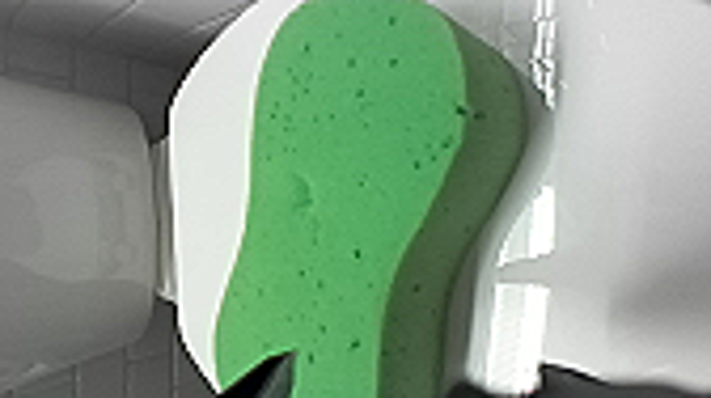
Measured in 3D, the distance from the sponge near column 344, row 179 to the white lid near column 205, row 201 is 23.9 centimetres.
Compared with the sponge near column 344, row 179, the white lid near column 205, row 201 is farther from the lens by 19.8 centimetres.
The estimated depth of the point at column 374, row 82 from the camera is 14.1 centimetres.
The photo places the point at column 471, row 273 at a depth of 17.8 centimetres.
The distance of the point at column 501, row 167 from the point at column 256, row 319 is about 13.9 centimetres.
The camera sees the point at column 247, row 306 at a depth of 19.5 centimetres.
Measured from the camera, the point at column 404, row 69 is 13.3 centimetres away.
